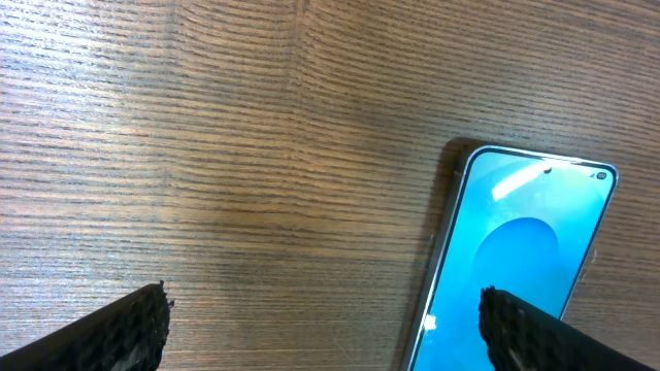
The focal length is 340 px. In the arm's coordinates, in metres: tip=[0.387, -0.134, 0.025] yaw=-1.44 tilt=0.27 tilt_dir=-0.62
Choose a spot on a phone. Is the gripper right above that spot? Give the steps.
Phone: pixel (530, 197)
Going straight down, the gripper lands at: (311, 249)
Gap right in the image ~ 0.087 m
Gap up in the image ~ 0.020 m
Image right, in the arm's axes = (cos(yaw), sin(yaw)) = (cos(-1.44), sin(-1.44)) = (0.130, -0.991)
Image up, in the arm's axes = (-sin(yaw), cos(yaw)) = (0.991, 0.130)
Move = gap right * image right + gap up * image up = 0.087 * (0.130, -0.991) + 0.020 * (0.991, 0.130) = (0.031, -0.084) m
Goal = tip + move = (0.387, -0.134) + (0.031, -0.084) = (0.418, -0.218) m
Length of the move = sqrt(0.031**2 + (-0.084)**2) = 0.090 m
Lined up (within 0.02 m)? 0.090 >= 0.02, so no
